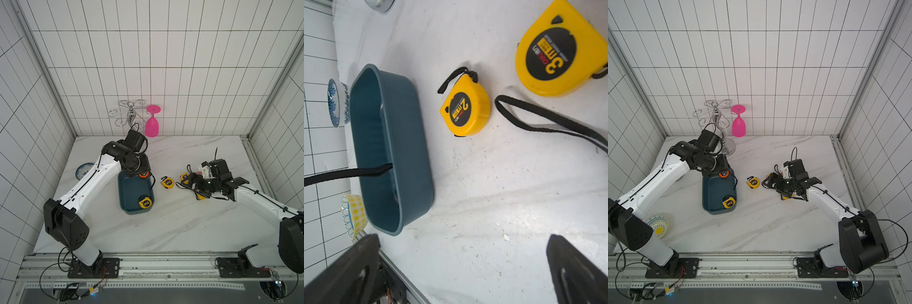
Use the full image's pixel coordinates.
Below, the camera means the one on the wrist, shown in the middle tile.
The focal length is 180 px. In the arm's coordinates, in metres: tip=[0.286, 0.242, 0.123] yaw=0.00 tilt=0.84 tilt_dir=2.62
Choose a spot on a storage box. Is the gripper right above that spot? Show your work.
Storage box: pixel (407, 136)
Spot straight below the gripper: (543, 192)
Offset right in the image ≈ -0.177 m
Offset up in the image ≈ 0.043 m
Image right, in the arm's axes = (cos(yaw), sin(yaw)) = (cos(0.00), sin(0.00)) = (1.000, 0.000)
Image up, in the arm's axes = (-sin(yaw), cos(yaw)) = (0.000, 1.000)
Move = offset right · image right + offset up · image up = -0.177 · (1.000, 0.000) + 0.043 · (0.000, 1.000) = (-0.177, 0.043) m
New position = tip + move = (0.286, 0.242) + (-0.177, 0.043) = (0.109, 0.285) m
Length of the move = √((-0.177)² + 0.043²) = 0.182 m
Lined up (within 0.02 m)? 0.182 ≥ 0.02, so no
